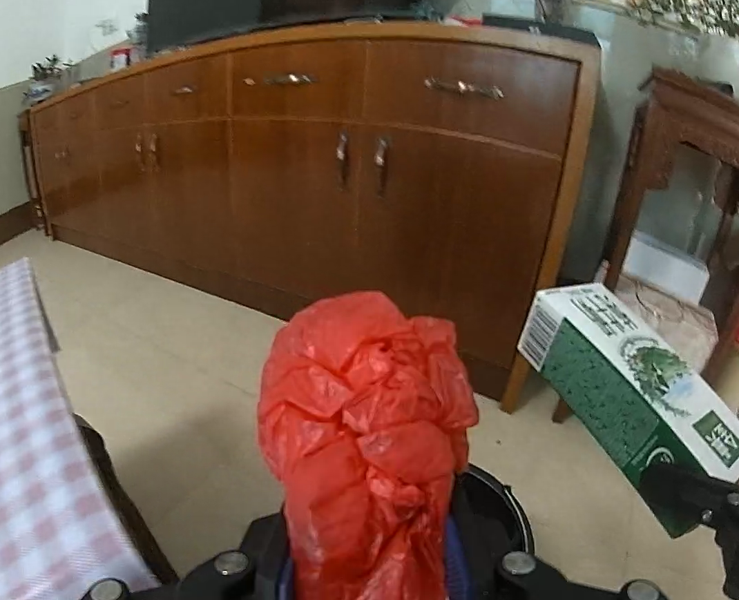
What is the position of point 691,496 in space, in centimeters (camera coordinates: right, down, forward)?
(11.8, 6.4, 10.7)

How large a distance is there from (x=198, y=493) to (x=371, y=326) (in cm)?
68.6

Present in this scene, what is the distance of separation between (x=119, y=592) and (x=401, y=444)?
0.073 meters

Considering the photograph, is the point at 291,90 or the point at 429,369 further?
the point at 291,90

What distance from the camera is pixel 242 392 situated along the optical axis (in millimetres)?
893

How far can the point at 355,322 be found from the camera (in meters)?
0.131

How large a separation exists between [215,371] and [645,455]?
0.950 meters

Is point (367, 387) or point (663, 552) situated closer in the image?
point (367, 387)

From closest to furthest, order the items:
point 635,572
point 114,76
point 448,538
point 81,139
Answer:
point 448,538 → point 635,572 → point 114,76 → point 81,139

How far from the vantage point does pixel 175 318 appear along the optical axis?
45.14 inches

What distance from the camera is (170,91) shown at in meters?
0.992

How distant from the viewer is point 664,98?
1.689 feet

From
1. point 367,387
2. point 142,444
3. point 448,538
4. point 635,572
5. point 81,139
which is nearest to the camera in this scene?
point 448,538

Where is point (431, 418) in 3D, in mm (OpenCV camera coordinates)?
(17, 31, 109)

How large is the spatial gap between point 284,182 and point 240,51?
0.354 m

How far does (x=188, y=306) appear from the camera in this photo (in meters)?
1.206

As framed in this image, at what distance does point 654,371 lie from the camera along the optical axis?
15.5 cm

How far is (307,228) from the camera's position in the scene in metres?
0.964

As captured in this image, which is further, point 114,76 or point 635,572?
point 114,76

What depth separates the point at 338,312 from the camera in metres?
0.137

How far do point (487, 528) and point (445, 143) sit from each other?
738 mm

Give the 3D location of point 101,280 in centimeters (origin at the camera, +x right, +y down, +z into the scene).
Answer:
(-100.5, -11.5, 136.8)

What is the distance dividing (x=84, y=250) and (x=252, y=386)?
1348 millimetres
